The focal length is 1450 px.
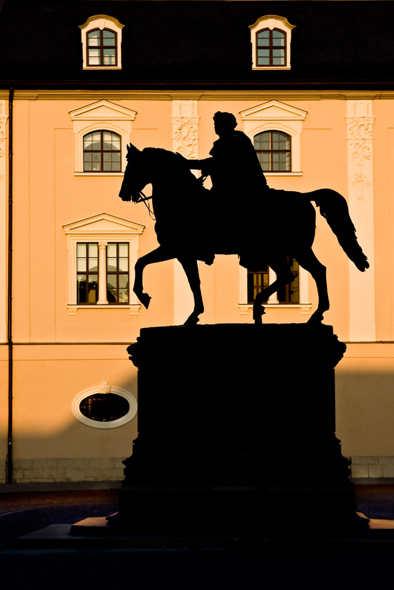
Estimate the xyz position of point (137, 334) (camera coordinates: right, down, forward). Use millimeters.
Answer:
(-1658, 1117, 40531)

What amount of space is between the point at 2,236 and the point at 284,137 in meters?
8.57

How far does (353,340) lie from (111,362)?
682 centimetres

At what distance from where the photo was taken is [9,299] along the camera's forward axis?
134ft

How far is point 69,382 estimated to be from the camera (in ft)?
132

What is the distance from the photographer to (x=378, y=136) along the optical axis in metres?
41.4

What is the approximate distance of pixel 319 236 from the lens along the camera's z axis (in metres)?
41.1

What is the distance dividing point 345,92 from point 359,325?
6663mm

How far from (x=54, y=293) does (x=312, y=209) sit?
23.0 m

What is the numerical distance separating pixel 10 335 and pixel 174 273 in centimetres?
489

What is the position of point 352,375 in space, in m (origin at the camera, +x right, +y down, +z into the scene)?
(4.32, 2.24, 40.28)

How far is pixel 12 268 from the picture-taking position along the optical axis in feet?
134

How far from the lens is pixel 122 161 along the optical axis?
41594 mm

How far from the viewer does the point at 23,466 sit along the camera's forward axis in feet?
130

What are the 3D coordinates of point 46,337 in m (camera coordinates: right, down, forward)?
(-4.23, 1.19, 40.72)

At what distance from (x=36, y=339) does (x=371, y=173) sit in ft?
34.7

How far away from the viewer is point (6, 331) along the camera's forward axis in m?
40.7

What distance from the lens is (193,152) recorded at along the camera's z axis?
135ft
